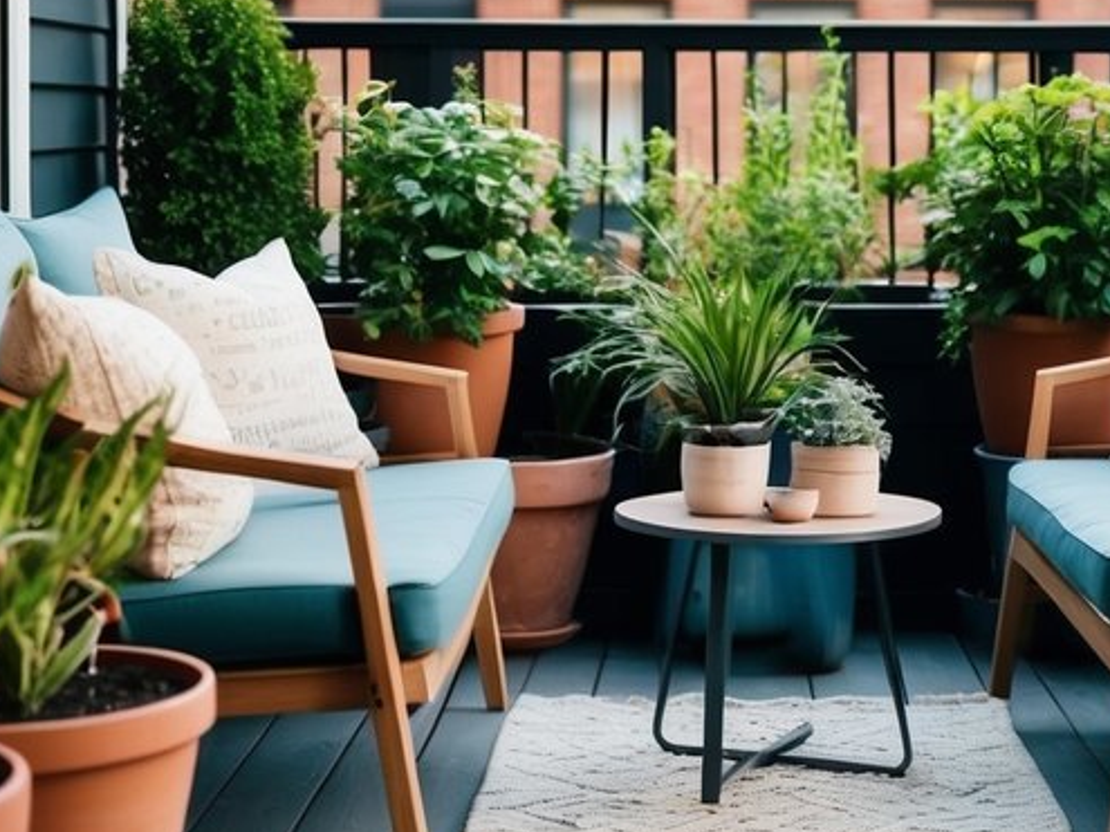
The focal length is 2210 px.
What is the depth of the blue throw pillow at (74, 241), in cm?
347.7
